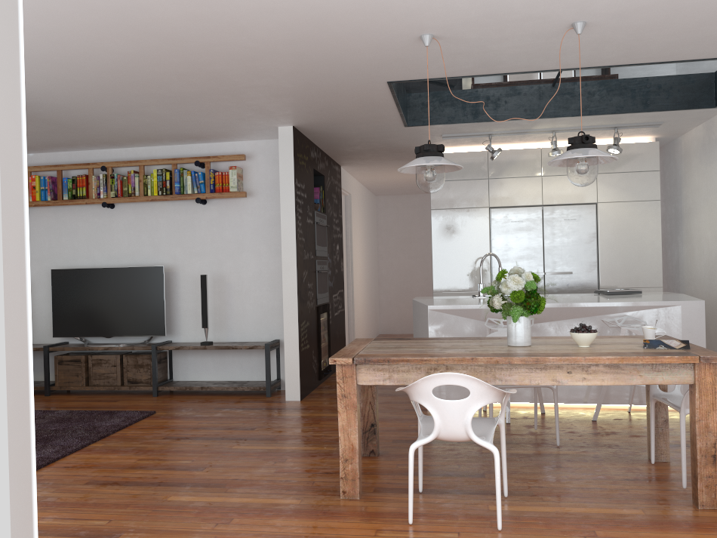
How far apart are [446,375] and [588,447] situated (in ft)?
5.98

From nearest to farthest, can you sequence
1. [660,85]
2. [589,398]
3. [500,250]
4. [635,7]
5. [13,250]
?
[13,250] → [635,7] → [589,398] → [660,85] → [500,250]

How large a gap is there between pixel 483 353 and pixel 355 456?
844mm

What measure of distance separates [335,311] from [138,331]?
2.27 m

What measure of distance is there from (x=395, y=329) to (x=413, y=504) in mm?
8759

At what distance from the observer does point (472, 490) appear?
3.54 m

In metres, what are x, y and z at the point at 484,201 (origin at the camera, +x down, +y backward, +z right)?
(-0.74, -7.33, 1.37)

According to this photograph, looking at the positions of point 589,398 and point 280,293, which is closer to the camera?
point 589,398

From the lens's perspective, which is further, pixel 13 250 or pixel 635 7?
pixel 635 7

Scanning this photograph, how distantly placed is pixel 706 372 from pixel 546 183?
4298 millimetres

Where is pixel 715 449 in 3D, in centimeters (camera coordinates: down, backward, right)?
(85, -318, 169)

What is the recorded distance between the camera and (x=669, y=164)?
7548mm

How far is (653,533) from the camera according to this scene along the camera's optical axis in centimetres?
291

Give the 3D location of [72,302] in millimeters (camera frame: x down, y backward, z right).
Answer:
(347, -6799, -2916)

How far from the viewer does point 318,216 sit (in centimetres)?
701

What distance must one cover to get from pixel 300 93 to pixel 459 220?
295 cm

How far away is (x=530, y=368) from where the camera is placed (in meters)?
3.32

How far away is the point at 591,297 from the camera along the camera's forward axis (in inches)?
222

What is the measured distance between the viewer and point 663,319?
17.2ft

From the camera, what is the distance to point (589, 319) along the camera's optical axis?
17.6 feet

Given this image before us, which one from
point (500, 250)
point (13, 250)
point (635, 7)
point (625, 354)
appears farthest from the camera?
point (500, 250)

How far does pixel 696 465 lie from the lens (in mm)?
3208
